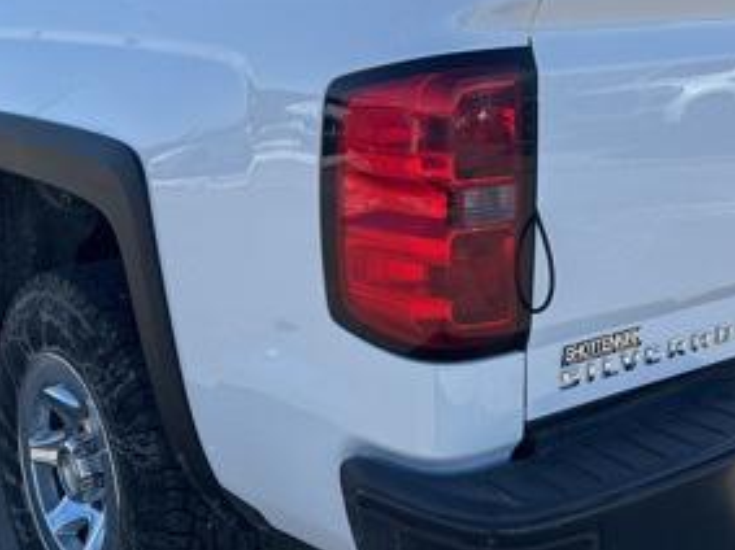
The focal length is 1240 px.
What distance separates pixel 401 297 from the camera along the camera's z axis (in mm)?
1844

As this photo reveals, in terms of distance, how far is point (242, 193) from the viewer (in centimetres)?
203

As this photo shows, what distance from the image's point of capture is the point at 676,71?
2003 millimetres

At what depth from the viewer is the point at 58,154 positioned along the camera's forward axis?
8.05ft

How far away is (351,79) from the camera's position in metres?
1.84

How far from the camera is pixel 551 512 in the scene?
182 cm

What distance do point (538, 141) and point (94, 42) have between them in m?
1.03

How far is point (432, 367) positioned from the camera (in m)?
1.85

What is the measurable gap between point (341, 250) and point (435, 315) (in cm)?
18

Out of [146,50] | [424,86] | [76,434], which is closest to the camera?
[424,86]

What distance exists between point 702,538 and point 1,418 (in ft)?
5.66

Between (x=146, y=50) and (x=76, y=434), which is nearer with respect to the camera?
(x=146, y=50)

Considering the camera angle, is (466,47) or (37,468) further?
(37,468)

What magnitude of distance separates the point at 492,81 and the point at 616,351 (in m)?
0.54

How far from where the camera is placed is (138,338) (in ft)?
8.13

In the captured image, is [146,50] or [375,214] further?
[146,50]

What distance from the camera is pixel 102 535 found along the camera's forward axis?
270 centimetres

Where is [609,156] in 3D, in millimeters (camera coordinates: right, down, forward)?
(378, -186, 1939)

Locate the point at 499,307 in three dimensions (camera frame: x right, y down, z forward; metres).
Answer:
(0.20, 0.05, 1.87)

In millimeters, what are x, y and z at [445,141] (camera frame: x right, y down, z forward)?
(112, -193, 1773)

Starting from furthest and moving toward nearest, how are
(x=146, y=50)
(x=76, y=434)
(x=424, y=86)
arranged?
(x=76, y=434), (x=146, y=50), (x=424, y=86)

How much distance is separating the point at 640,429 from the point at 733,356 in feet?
1.14

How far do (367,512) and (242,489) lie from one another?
0.40m
